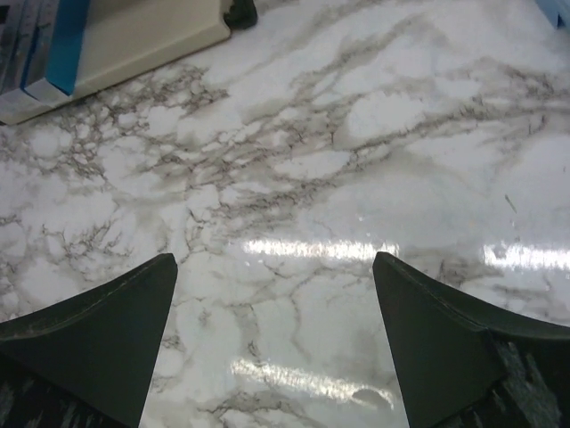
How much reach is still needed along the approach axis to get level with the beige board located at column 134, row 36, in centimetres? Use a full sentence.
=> Projected onto the approach axis, the distance from the fingertips to the beige board located at column 134, row 36 comes to 38.8 centimetres.
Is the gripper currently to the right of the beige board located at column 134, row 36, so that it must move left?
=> Yep.
